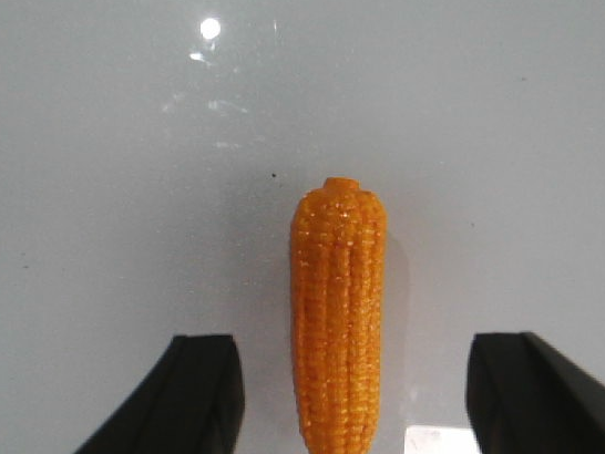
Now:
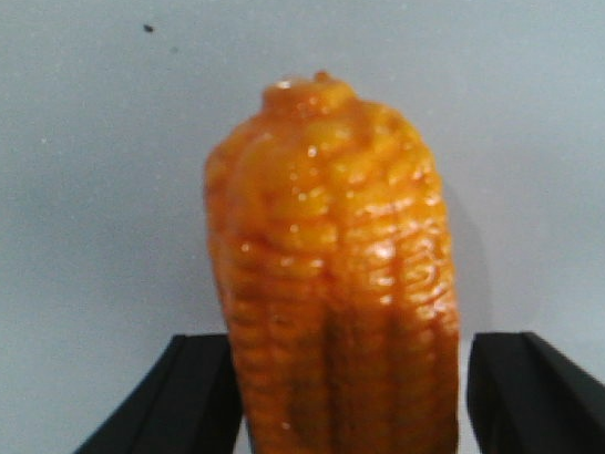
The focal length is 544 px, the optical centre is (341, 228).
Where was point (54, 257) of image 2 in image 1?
[218, 276]
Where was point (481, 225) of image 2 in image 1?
[417, 254]
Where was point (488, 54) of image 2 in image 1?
[413, 183]
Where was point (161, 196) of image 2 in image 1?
[272, 245]
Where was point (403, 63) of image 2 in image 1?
[379, 187]
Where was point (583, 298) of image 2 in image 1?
[466, 287]
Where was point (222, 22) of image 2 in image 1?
[304, 172]
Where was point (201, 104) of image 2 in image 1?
[293, 205]
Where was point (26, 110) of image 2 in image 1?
[215, 209]
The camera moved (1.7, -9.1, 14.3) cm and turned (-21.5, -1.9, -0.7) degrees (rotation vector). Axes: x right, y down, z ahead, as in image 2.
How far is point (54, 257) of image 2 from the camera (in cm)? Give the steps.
Same point in image 1: (218, 276)
Lens distortion: small
With the camera's turn undone = (218, 276) rotated by (21.5, 1.9, 0.7) degrees = (233, 66)
Parallax in y = 66 − 257 = -191 px
Pixels from centre = 66 − 228 = -162 px
Depth = (focal length × move down − pixels from centre × move ahead) ÷ parallax = (544 × (-9.1) − (-162) × 14.3) ÷ (-191) = (-4950.4 − (-2316.6)) ÷ (-191) = -2633.8 ÷ (-191) = 13.8 cm
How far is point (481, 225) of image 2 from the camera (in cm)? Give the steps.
Same point in image 1: (417, 254)
Lens distortion: small
With the camera's turn undone = (417, 254) rotated by (21.5, 1.9, 0.7) degrees = (441, 44)
Parallax in y = 44 − 225 = -181 px
Pixels from centre = 44 − 228 = -184 px
Depth = (focal length × move down − pixels from centre × move ahead) ÷ parallax = (544 × (-9.1) − (-184) × 14.3) ÷ (-181) = (-4950.4 − (-2631.2)) ÷ (-181) = -2319.2 ÷ (-181) = 12.8 cm
